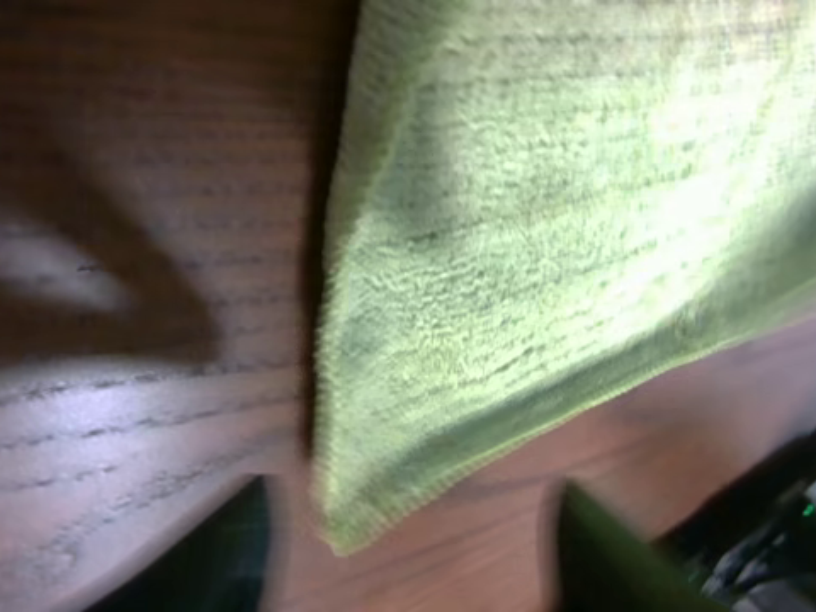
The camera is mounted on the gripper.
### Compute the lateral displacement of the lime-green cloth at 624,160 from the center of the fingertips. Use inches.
Right 2.2 in

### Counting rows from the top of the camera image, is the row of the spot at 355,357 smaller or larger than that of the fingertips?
Smaller

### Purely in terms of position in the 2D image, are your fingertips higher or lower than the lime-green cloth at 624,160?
Lower

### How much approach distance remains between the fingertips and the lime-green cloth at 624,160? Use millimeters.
71 mm

